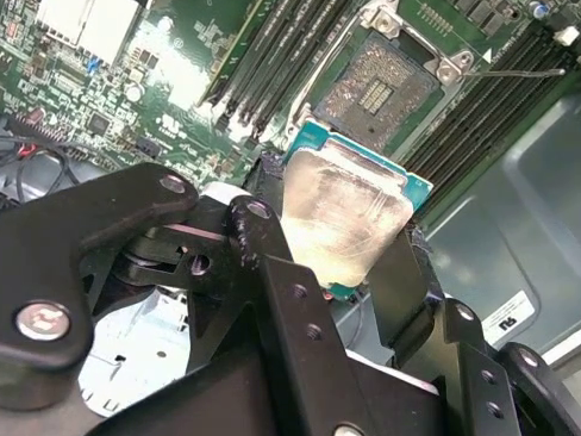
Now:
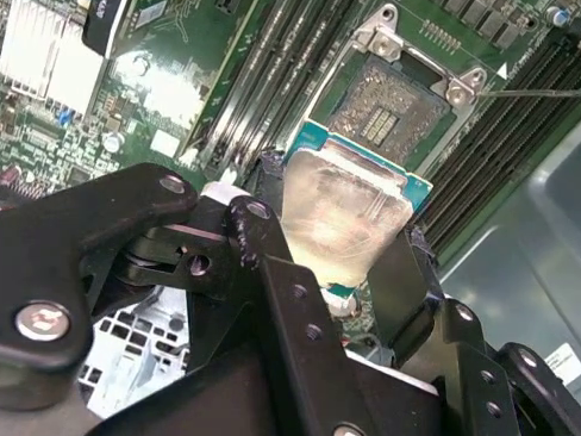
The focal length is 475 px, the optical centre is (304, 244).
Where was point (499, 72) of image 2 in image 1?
[484, 56]
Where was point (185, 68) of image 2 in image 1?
[206, 29]
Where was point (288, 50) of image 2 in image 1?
[300, 20]
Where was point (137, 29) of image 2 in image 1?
out of view
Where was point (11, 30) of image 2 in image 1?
out of view
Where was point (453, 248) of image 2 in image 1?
[433, 215]
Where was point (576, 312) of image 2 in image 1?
[533, 265]
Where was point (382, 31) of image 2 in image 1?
[385, 10]
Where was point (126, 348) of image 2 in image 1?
hidden
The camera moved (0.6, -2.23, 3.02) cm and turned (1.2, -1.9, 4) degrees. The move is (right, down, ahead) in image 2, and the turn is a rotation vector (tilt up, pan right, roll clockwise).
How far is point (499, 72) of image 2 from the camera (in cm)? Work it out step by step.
Match in image 1: (484, 56)
Lens distortion: small
Corrected for the turn = (484, 56) rotated by (-1.2, 1.9, -4) degrees = (487, 52)
Shift in y = 52 - 72 = -20 px
Pixels from centre = 52 - 244 = -192 px
Depth = (focal length * move down - pixels from centre * move ahead) / shift = (475 * (-2.23) - (-192) * 3.02) / (-20) = (-1059.25 - (-579.84)) / (-20) = -479.41 / (-20) = 24.0 cm
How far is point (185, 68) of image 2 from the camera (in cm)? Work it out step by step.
Match in image 1: (206, 29)
Lens distortion: small
Corrected for the turn = (206, 29) rotated by (-1.2, 1.9, -4) degrees = (209, 49)
Shift in x = 209 - 185 = 24 px
Pixels from centre = 209 - 304 = -95 px
Depth = (focal length * move right - pixels from centre * move ahead) / shift = (475 * 0.6 - (-95) * 3.02) / 24 = (285 - (-286.9)) / 24 = 571.9 / 24 = 23.8 cm
